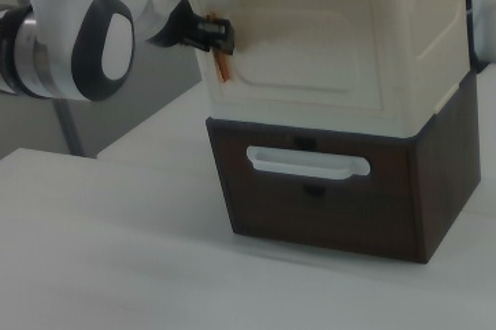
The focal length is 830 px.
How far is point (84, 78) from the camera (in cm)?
88.7
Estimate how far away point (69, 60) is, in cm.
87.6
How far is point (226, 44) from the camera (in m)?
1.111
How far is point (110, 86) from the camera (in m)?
0.915
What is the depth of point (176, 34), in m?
1.043
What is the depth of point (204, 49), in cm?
118.8
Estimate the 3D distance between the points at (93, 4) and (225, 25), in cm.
22.5
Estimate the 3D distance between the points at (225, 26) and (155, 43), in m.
0.092
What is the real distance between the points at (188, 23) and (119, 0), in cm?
14.1
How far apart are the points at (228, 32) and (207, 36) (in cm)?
3.6
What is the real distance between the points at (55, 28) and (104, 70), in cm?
6.4
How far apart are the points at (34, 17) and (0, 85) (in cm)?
8.7
